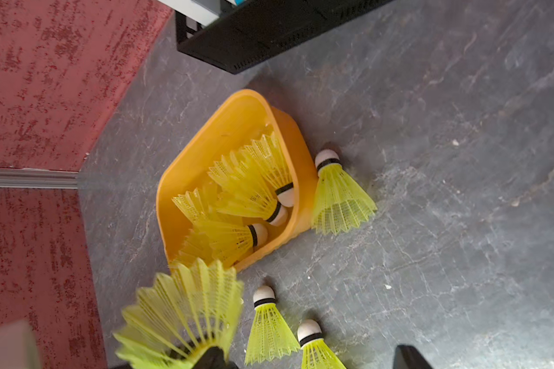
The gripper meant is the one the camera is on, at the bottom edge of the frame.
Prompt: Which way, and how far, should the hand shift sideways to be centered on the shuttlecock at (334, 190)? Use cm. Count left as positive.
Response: -2.3

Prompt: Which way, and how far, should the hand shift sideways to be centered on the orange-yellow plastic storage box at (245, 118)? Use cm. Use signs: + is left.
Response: 7.9

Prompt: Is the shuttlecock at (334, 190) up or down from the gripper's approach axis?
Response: down

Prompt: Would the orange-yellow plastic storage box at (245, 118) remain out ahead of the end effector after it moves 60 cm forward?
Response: No.

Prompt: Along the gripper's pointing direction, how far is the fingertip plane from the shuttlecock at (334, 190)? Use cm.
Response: 18.4

